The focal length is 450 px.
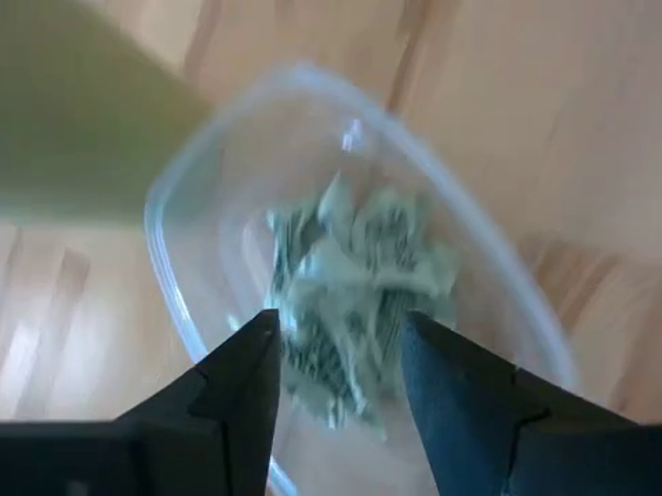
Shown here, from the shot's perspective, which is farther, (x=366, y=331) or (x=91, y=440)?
(x=366, y=331)

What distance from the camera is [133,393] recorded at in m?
0.22

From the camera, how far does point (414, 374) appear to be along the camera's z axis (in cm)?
9.5

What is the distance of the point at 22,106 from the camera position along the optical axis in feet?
0.39

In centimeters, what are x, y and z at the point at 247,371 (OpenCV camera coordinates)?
(-1.4, 2.0, 7.2)

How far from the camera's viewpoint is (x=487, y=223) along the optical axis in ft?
0.54

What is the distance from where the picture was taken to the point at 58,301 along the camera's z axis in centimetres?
24.5

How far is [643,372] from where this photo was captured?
0.466ft

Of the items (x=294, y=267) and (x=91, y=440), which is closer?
(x=91, y=440)

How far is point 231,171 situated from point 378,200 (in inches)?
2.97

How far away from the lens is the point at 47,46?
12.1cm

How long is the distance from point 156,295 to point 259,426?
6.30 inches

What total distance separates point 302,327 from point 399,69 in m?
0.11

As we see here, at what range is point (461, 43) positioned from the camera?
0.17 metres

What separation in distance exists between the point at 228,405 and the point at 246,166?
0.16 metres

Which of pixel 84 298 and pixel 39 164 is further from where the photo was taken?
pixel 84 298

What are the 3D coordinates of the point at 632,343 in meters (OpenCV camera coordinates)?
(0.093, 0.030, 0.144)

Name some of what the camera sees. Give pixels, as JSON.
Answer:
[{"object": "wide bin", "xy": [200, 179]}]
